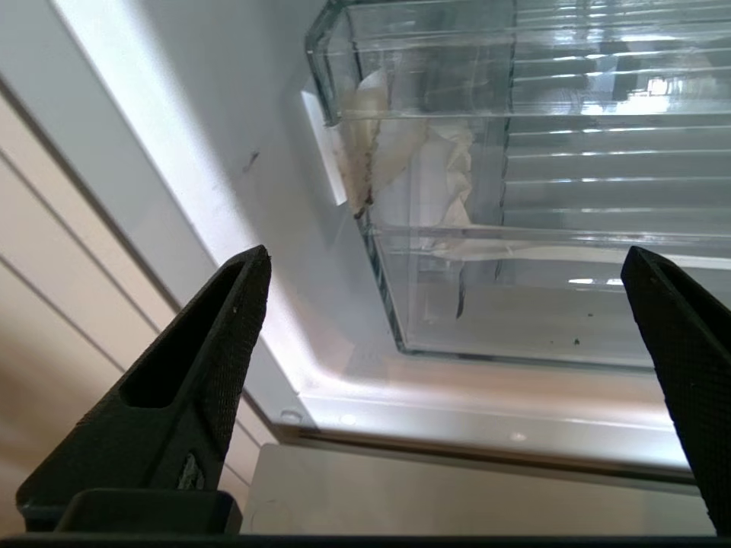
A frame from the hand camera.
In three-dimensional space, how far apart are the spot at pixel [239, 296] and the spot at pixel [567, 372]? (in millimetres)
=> 156
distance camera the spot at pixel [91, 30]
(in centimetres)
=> 10.7
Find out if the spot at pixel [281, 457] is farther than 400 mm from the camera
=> No
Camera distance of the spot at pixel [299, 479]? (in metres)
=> 0.244
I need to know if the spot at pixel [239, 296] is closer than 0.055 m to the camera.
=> No
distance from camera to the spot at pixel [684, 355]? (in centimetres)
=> 8.6
